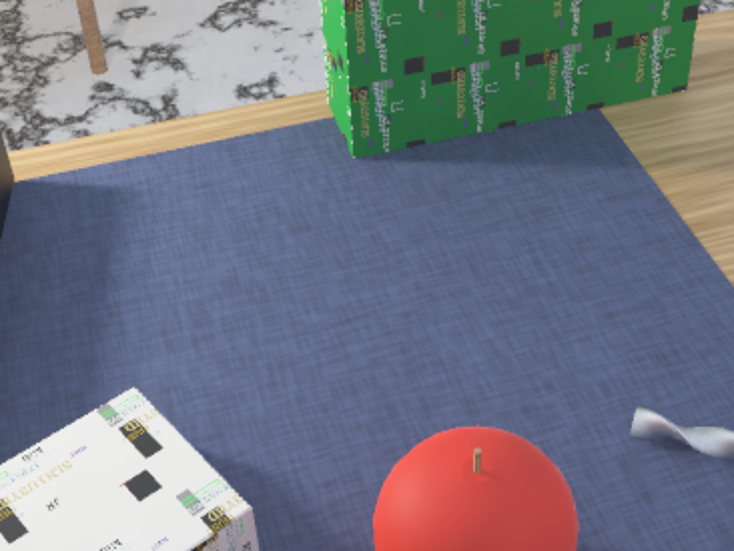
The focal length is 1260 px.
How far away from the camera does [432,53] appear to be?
622 mm

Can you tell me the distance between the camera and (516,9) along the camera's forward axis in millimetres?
619

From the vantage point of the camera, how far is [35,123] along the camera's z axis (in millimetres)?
2107

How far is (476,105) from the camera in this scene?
0.652 meters

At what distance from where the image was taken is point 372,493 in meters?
0.500

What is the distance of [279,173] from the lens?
648 mm
